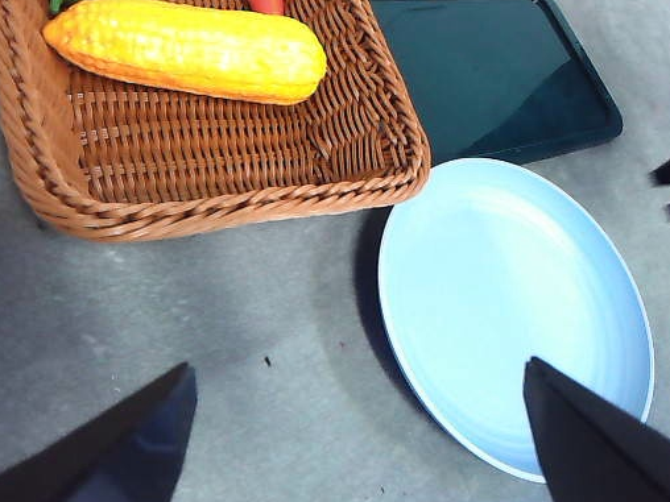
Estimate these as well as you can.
Give me the depth of the empty plate at [513, 312]. Use a full sentence.
Answer:
From the viewpoint of this photo, the empty plate at [513, 312] is 15.0 inches away.
Distance of the corn at [187, 48] from the lens? Use a full sentence.
Answer:
Judging by eye, the corn at [187, 48] is 11.7 inches from the camera.
What's the camera's distance to the spot at pixel [449, 116]? Use a full sentence.
Answer:
The distance from the camera to the spot at pixel [449, 116] comes out to 16.9 inches.
Is the spot at pixel [282, 438] less than 20 inches from the camera? Yes or no?
Answer:
Yes
